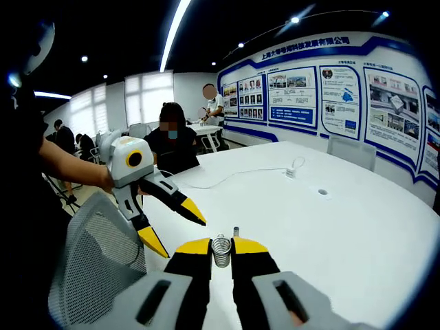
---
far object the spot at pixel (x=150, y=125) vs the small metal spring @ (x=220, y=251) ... The spot at pixel (x=150, y=125)
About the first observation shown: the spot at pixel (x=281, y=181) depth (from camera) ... 0.6 m
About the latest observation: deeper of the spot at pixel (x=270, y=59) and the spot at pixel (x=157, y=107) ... The spot at pixel (x=157, y=107)
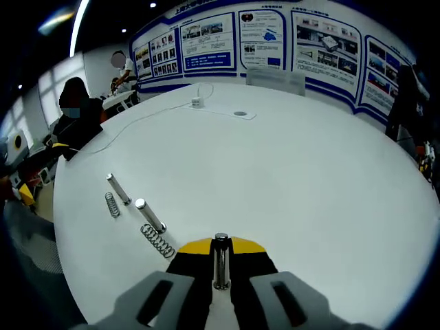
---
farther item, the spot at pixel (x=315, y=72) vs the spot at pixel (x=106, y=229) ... The spot at pixel (x=315, y=72)
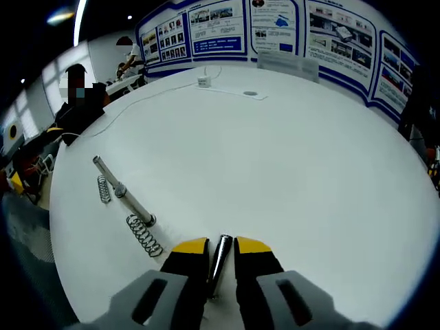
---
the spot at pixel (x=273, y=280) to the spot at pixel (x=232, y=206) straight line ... 0.1 m
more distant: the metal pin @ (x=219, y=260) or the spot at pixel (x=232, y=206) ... The spot at pixel (x=232, y=206)
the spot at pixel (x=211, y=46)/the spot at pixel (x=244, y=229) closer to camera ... The spot at pixel (x=244, y=229)
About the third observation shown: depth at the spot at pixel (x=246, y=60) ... 1.7 m
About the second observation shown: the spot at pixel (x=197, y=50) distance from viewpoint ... 1.9 m
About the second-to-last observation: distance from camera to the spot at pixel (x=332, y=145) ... 0.3 m
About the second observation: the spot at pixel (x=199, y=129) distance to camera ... 0.4 m
